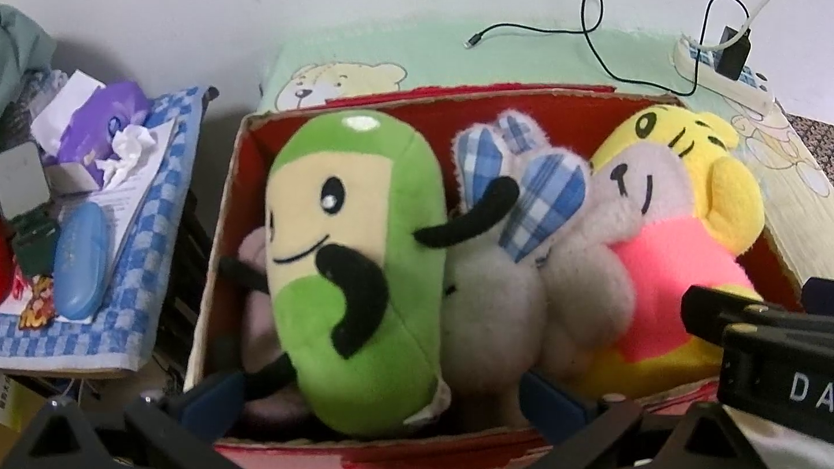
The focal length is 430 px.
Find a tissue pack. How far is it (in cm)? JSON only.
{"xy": [107, 127], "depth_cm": 43.1}
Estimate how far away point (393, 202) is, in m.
0.149
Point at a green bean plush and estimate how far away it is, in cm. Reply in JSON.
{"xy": [355, 260], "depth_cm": 12.3}
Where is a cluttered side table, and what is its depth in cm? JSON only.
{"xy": [101, 335], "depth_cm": 33.1}
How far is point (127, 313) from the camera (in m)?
0.343
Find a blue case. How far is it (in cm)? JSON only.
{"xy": [81, 268], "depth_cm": 33.3}
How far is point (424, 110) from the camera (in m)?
0.246
